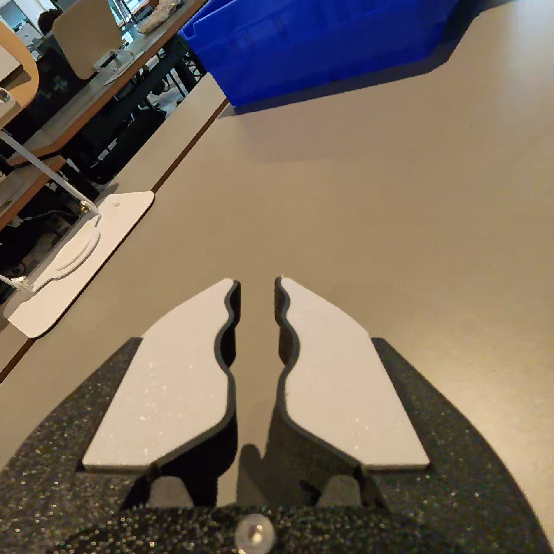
Operator: Any idea how far the white stand at column 77, row 258 is from the point at column 343, row 258?
(A) 0.345m (B) 0.067m (C) 0.200m (D) 0.116m
Robot: A
Operator: What is the distance between the camera and the white stand at column 77, row 258?
(A) 0.273m (B) 0.404m
Robot: B
Operator: Now determine: the beige table at column 419, row 237 or the point at column 258, row 174, which is farther from the camera?
(A) the point at column 258, row 174 (B) the beige table at column 419, row 237
Robot: A
Operator: How much distance separates the camera from the point at column 419, row 379?
(A) 0.050m (B) 0.084m (C) 0.030m
Robot: B
Operator: Give me the range from the camera to the point at column 442, row 139.
(A) 0.248m (B) 0.149m (C) 0.689m (D) 0.413m
Robot: A
Operator: Guess how far the point at column 343, row 258 is from the lens.
(A) 0.218m (B) 0.125m (C) 0.072m (D) 0.378m
Robot: A
Operator: How far from the point at column 258, row 174 is the beige table at column 419, row 237?
(A) 0.318m (B) 0.189m
Robot: B
